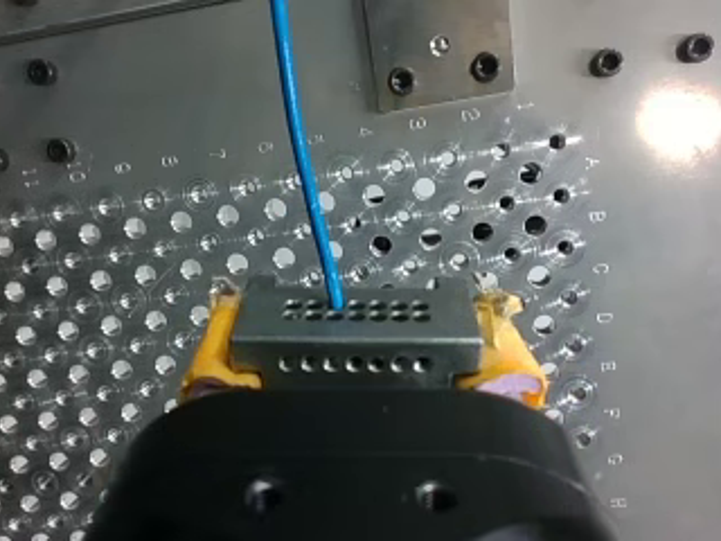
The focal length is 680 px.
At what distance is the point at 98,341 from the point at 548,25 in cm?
22.5

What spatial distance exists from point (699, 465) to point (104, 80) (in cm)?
29.7

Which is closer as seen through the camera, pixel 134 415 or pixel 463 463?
pixel 463 463

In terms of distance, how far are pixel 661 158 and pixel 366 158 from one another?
116mm

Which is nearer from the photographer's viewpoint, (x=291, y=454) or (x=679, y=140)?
(x=291, y=454)

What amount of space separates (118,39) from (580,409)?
0.24 meters

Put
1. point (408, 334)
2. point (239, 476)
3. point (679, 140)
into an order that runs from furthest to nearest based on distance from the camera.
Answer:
point (679, 140) → point (408, 334) → point (239, 476)

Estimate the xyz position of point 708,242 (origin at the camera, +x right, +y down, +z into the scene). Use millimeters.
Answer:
(140, -11, 274)

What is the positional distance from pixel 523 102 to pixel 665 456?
0.538 feet

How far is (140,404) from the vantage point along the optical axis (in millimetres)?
295

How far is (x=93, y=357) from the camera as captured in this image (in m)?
0.29

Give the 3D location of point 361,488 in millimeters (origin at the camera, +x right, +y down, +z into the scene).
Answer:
(0, 24, 73)

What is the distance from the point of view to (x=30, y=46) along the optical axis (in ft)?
0.90

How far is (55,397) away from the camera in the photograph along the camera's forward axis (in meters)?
0.30

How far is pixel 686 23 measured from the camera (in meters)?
0.26

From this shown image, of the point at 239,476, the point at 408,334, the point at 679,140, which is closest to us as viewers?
the point at 239,476

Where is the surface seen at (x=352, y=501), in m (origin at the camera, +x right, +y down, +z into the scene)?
(-0.001, 0.025, 0.071)

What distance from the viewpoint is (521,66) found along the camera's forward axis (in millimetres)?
269

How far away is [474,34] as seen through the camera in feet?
0.85

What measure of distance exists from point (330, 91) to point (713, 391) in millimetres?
203

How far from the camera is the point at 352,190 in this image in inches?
11.09

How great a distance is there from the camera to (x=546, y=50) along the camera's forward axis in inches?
10.48
